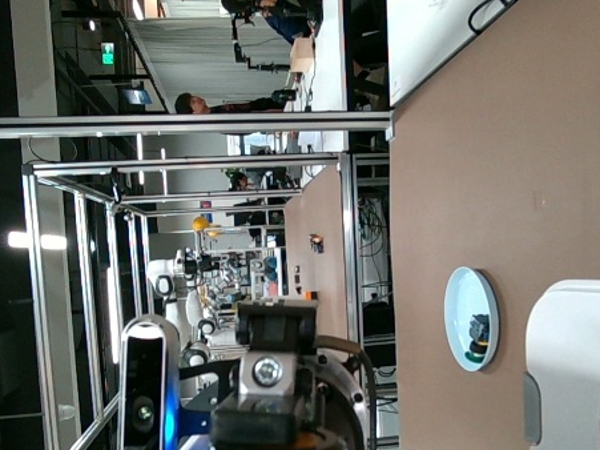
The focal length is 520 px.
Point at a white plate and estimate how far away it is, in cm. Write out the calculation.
Position in the image: (468, 297)
Edges: (471, 269), (471, 370)
Span in pixels = 370 − 269 = 101 px
Real span ≈ 17.7 cm
Depth = focal length × real span / span in pixels = 520 × 17.7 / 101 = 91.1 cm
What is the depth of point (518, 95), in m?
0.741
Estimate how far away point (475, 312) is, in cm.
86.8
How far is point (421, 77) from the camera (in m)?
1.105
